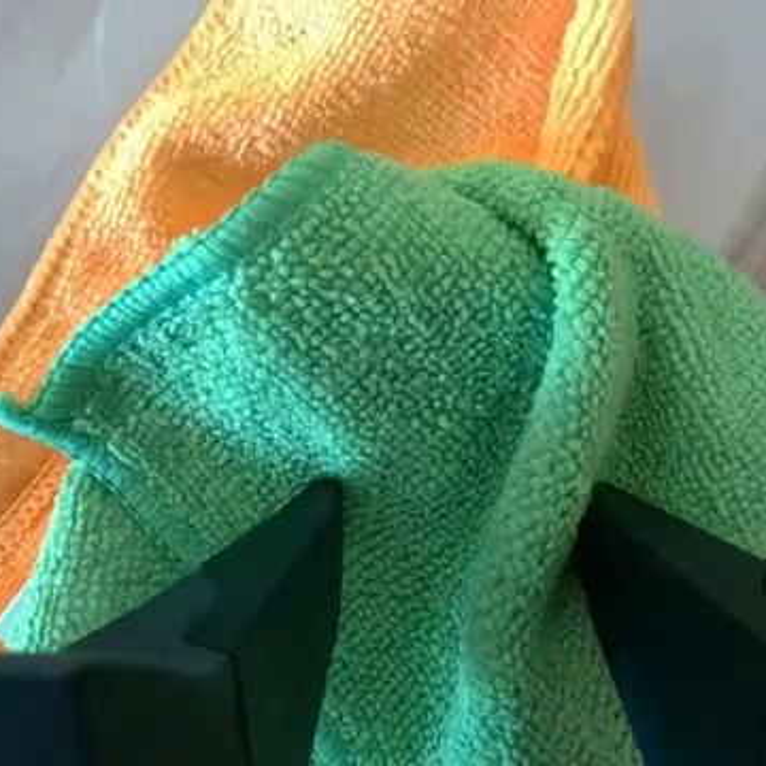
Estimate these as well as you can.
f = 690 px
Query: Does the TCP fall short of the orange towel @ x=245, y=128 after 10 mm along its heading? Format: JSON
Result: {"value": true}
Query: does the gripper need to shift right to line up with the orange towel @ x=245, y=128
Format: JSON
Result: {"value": false}
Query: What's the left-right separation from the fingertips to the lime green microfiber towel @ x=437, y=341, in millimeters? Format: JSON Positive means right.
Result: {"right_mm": -5}
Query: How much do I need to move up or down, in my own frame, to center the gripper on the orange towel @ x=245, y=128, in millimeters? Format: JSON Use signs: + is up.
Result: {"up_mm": 57}
